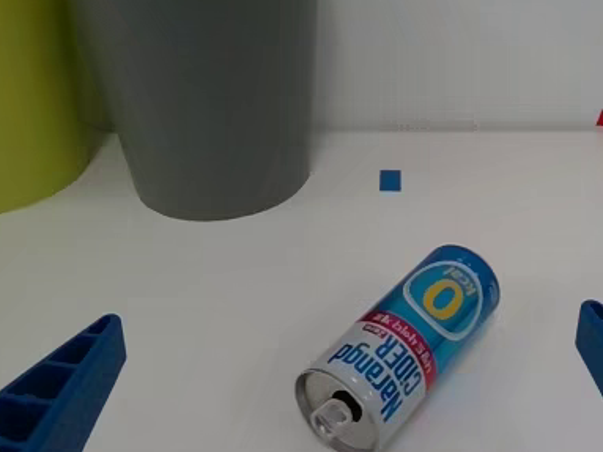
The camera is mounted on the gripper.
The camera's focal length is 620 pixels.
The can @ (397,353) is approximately 0.051 m in width.
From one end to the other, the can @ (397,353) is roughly 0.138 m.
